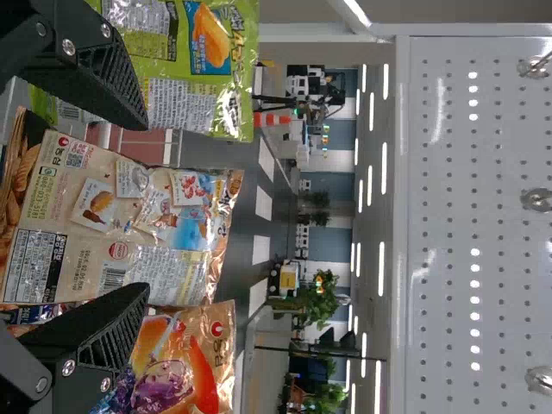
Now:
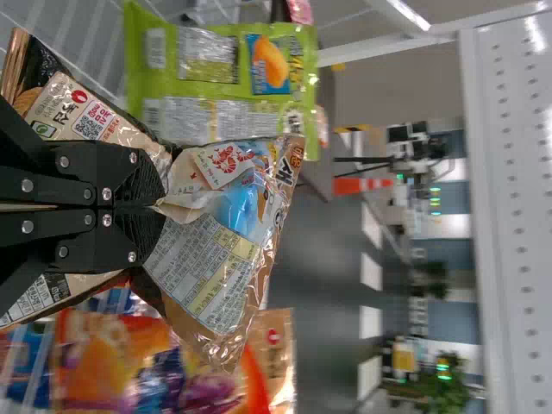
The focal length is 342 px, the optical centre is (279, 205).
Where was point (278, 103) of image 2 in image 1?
[217, 85]
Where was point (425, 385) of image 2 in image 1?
[304, 298]
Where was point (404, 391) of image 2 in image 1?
[287, 305]
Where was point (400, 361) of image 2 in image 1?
[285, 281]
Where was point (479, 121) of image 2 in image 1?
[406, 132]
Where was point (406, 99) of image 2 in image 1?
hidden
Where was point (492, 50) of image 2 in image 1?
[422, 63]
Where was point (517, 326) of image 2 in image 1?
[416, 309]
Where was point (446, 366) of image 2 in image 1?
[321, 282]
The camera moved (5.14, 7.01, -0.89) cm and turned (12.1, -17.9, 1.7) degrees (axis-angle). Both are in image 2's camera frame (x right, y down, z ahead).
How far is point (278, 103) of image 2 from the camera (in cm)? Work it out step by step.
Match in image 1: (217, 85)
Lens distortion: small
Corrected for the turn = (217, 85) rotated by (-12.1, 17.9, -1.7) degrees = (323, 163)
Shift in y = 163 − 103 = 60 px
Pixels from centre = 163 − 205 = -42 px
Depth = (focal length × move down − pixels from centre × move ahead) ÷ shift = (342 × 7.01 − (-42) × (-0.89)) ÷ 60 = (2397.42 − 37.38) ÷ 60 = 2360.04 ÷ 60 = 39.3 cm
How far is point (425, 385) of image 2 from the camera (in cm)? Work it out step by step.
Match in image 1: (304, 298)
Lens distortion: small
Corrected for the turn = (304, 298) rotated by (-12.1, 17.9, -1.7) degrees = (430, 391)
Shift in y = 391 − 385 = 6 px, too small to triangulate
Estimated depth ≈ 576.4 cm
